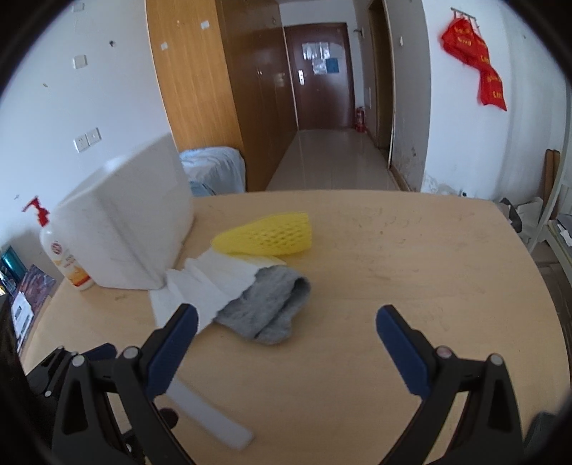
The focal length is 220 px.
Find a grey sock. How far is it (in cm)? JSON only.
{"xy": [261, 315], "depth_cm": 18.7}
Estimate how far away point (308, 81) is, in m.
2.856
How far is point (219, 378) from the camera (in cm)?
16.3
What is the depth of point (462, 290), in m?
0.187
